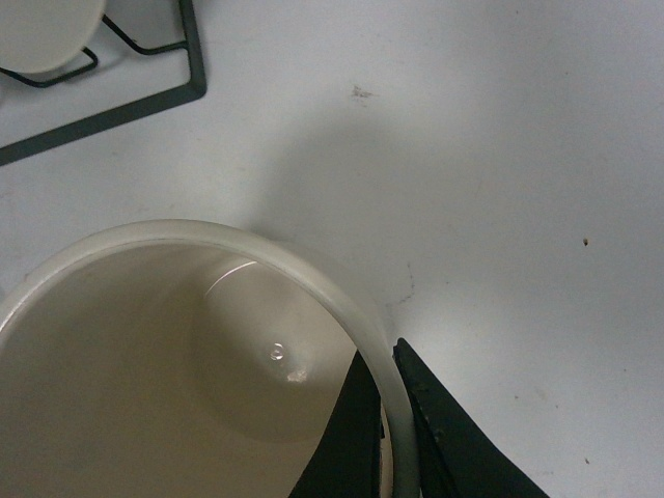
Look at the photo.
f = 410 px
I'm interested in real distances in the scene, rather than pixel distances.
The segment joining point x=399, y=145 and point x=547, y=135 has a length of 6.1cm.
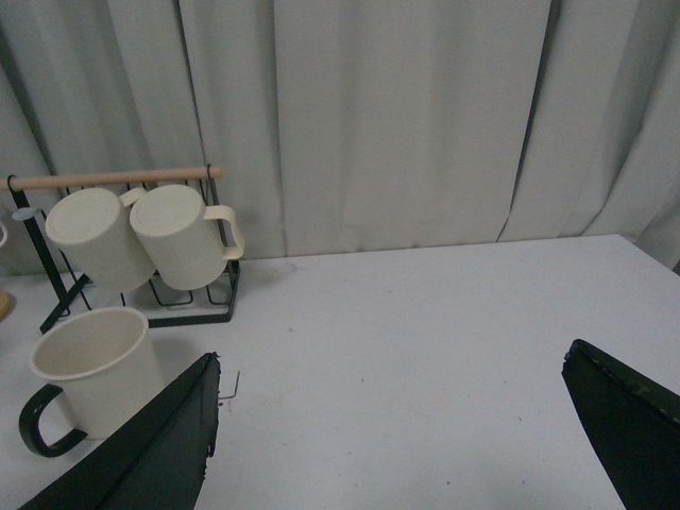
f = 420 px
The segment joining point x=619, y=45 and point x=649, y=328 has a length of 33.4cm.
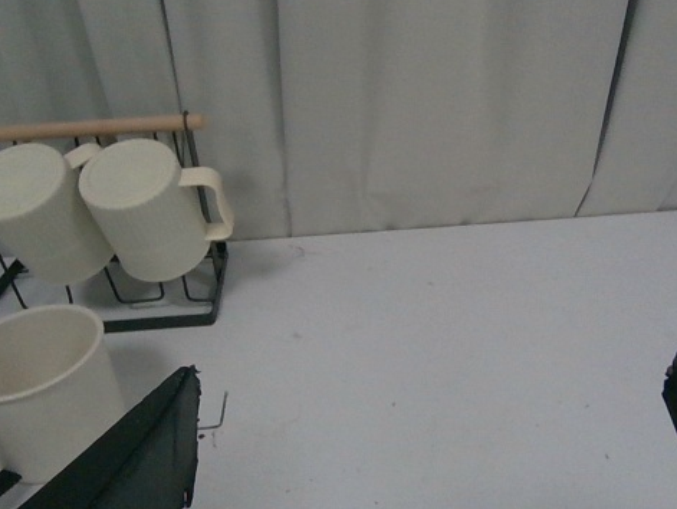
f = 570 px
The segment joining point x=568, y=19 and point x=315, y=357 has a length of 37.7cm.
